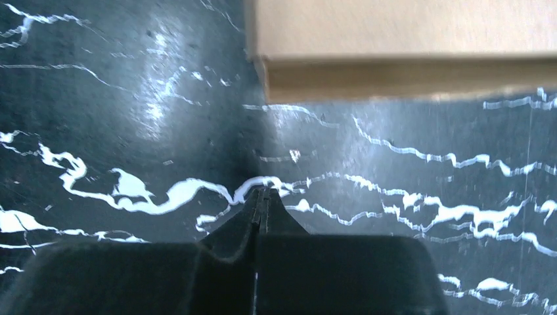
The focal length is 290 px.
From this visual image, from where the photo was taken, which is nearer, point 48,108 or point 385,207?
point 48,108

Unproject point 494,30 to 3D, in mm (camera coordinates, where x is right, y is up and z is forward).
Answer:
(78, 47, 102)

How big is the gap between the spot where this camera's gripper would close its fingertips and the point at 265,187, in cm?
1.5

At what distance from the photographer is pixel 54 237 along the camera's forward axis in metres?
0.156

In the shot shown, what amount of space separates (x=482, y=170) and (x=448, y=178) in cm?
2.4

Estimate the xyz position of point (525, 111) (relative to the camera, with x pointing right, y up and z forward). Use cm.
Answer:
(15.3, 3.0, 17.4)

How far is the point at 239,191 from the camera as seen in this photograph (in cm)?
16.3

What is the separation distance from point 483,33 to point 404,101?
0.061m

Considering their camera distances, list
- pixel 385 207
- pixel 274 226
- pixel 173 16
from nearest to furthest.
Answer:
pixel 274 226 < pixel 173 16 < pixel 385 207

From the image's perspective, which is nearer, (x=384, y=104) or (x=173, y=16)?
(x=173, y=16)

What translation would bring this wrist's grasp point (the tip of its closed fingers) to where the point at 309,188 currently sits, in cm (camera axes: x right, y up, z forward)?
(2.6, 0.1, 1.9)

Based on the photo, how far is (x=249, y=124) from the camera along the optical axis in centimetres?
15.3

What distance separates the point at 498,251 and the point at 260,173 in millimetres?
185

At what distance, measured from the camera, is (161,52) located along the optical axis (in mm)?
137

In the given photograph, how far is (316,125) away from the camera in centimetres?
15.8

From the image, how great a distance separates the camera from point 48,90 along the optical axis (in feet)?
0.441

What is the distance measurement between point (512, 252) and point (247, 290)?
8.97 inches

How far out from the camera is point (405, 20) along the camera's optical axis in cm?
9.8

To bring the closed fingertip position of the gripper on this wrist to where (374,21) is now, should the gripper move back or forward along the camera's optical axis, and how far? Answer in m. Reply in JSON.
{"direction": "back", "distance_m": 0.052}

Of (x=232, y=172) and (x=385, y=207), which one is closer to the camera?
(x=232, y=172)

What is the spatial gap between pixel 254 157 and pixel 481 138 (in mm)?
141

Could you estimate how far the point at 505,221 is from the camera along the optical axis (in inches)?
7.78

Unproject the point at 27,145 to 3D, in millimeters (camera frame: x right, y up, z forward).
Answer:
(-125, 7, 140)

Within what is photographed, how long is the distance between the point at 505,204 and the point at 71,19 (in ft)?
0.901

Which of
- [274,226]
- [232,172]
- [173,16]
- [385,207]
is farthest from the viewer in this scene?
[385,207]

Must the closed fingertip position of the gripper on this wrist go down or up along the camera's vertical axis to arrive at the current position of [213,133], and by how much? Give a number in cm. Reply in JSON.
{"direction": "up", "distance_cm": 3.2}

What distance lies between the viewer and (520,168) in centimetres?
18.6
